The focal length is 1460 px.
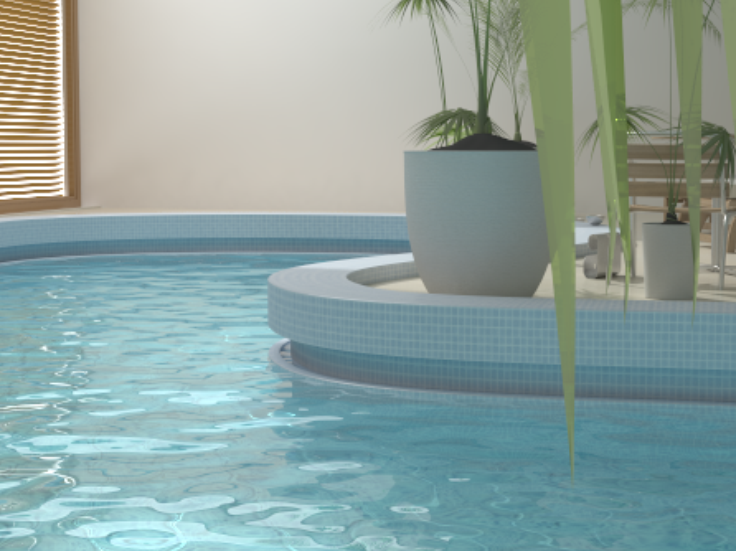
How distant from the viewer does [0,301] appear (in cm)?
872

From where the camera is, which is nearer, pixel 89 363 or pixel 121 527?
pixel 121 527

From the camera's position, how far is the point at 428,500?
383cm

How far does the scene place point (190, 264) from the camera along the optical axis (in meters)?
11.4

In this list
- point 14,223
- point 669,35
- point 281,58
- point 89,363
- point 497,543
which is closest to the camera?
point 497,543

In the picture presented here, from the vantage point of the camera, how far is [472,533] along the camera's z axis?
3.50 meters

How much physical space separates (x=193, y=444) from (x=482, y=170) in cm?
188

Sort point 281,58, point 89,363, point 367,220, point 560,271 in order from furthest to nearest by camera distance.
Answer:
1. point 281,58
2. point 367,220
3. point 89,363
4. point 560,271

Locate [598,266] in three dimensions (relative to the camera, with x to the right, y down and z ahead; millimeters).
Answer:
(1152, -46, 7332)

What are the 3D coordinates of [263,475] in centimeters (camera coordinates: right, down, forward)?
(-29, 56, 411)

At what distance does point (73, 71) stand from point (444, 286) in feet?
33.7

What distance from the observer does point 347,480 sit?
13.3 ft

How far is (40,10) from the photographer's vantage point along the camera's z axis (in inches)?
601

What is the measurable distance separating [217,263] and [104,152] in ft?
14.8

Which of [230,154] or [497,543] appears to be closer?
[497,543]

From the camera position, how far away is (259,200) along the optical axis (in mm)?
15158

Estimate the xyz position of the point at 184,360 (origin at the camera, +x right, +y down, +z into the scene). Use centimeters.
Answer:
(-79, 37, 631)

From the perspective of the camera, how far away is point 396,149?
1473cm

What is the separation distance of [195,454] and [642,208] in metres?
3.44

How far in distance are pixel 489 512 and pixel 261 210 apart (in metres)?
11.5

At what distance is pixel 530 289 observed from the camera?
605cm

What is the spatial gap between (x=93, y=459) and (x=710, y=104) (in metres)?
10.6
